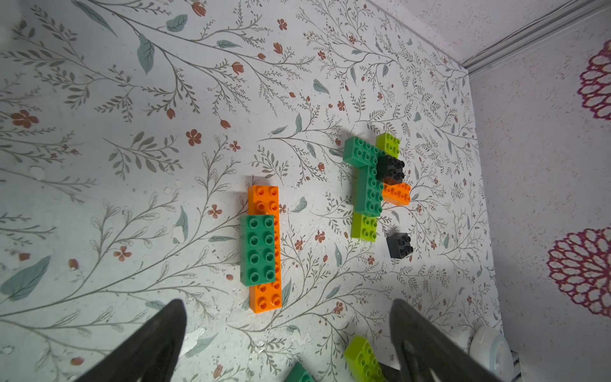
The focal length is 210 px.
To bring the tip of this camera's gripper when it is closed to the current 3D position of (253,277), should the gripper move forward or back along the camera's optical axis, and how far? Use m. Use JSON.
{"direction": "forward", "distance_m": 0.112}

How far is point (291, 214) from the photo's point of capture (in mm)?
278

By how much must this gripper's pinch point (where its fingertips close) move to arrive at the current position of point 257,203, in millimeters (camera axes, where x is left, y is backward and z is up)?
(37, -143, 35)

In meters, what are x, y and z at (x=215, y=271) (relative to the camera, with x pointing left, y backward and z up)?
(0.080, -0.228, -0.082)

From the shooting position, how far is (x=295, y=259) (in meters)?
0.273

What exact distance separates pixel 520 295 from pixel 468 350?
254 millimetres

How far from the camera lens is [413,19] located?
0.525 meters

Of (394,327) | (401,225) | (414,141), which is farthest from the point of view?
(414,141)

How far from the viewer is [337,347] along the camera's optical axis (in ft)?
0.933

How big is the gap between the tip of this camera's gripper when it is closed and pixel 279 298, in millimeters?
151

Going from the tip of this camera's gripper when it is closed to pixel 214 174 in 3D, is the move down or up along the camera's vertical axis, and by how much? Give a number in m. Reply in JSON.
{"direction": "up", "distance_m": 0.066}

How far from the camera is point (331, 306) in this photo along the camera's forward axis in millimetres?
289

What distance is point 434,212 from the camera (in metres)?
0.453

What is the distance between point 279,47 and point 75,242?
31.0 cm

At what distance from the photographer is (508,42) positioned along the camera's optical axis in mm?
582

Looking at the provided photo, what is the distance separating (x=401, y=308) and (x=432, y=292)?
417 millimetres

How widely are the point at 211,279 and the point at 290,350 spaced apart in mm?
128

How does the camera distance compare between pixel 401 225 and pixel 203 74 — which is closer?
pixel 203 74

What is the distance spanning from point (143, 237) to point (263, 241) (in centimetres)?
11.2

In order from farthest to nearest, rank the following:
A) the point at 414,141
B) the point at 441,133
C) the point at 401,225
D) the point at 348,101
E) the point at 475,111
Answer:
the point at 475,111
the point at 441,133
the point at 414,141
the point at 401,225
the point at 348,101

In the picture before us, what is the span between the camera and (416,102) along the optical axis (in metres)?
0.476

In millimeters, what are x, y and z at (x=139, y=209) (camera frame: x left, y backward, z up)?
(144, -204, -18)

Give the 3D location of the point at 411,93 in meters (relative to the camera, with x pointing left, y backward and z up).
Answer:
(-0.268, -0.471, 0.198)

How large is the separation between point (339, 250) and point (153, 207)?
23.6 cm

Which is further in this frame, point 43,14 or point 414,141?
point 414,141

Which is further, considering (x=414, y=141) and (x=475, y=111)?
(x=475, y=111)

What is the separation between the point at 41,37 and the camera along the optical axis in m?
0.186
